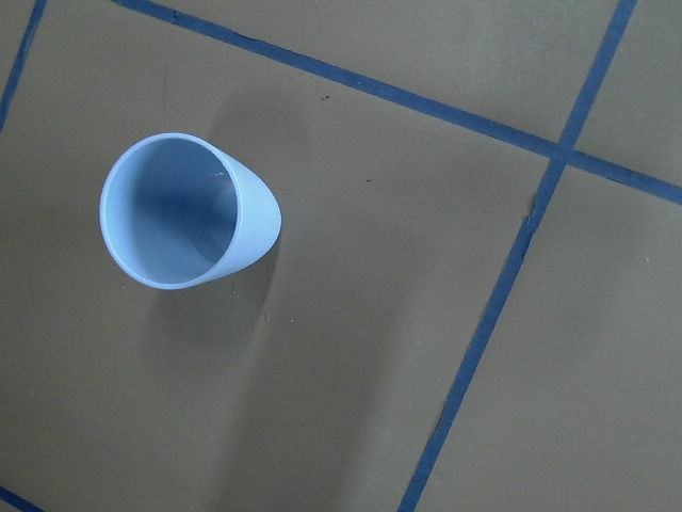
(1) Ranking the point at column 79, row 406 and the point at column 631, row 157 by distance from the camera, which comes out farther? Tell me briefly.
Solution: It's the point at column 79, row 406.
